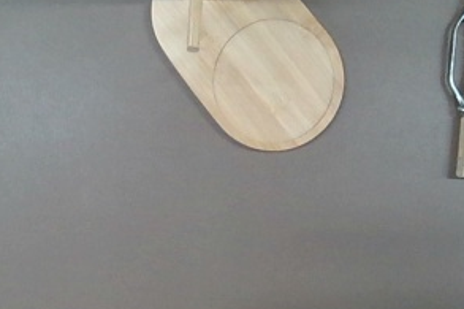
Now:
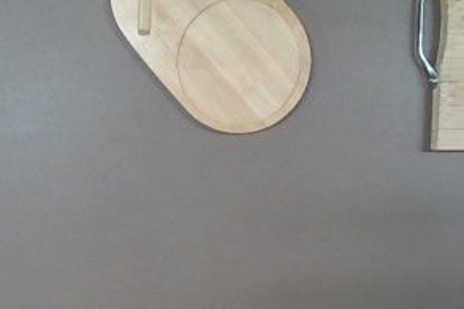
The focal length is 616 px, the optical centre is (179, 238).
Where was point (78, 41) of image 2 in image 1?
[116, 53]
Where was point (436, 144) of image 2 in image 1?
[462, 172]
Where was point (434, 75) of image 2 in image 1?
[463, 104]
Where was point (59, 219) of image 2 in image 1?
[87, 226]
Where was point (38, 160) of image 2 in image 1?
[70, 167]
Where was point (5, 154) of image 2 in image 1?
[38, 159]
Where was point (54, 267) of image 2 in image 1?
[80, 273]
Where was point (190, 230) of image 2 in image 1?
[216, 243]
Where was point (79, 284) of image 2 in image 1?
[104, 291]
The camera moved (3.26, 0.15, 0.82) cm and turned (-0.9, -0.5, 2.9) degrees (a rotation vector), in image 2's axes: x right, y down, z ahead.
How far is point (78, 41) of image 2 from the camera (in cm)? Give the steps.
Same point in image 1: (116, 53)
Lens distortion: small
With the camera's turn undone = (116, 53) rotated by (0.9, 0.5, -2.9) degrees = (112, 46)
Parallax in x = 112 - 78 = 34 px
Pixels from centre = 112 - 179 = -67 px
Depth = (focal length * move right - pixels from centre * move ahead) / parallax = (616 * 3.26 - (-67) * 0.82) / 34 = (2008.16 - (-54.94)) / 34 = 2063.1 / 34 = 60.7 cm
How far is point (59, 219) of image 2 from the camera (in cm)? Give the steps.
Same point in image 1: (87, 226)
Lens distortion: small
With the camera's turn undone = (87, 226) rotated by (0.9, 0.5, -2.9) degrees = (92, 221)
Parallax in x = 92 - 59 = 33 px
Pixels from centre = 92 - 179 = -87 px
Depth = (focal length * move right - pixels from centre * move ahead) / parallax = (616 * 3.26 - (-87) * 0.82) / 33 = (2008.16 - (-71.34)) / 33 = 2079.5 / 33 = 63.0 cm
